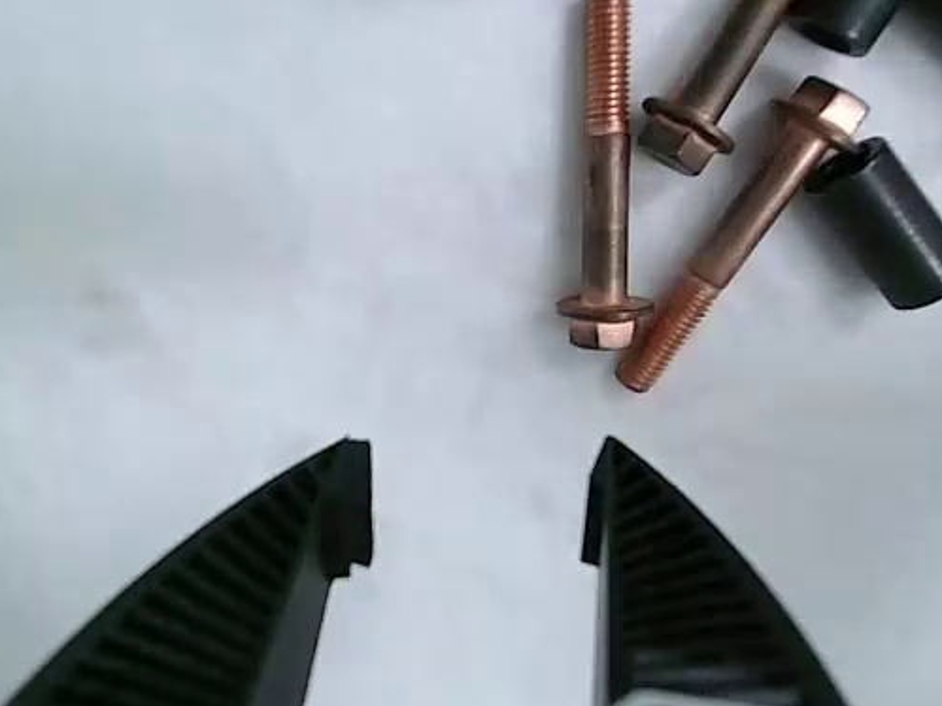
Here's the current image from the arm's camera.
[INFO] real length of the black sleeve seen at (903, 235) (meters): 0.038
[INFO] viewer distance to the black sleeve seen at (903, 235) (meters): 0.177
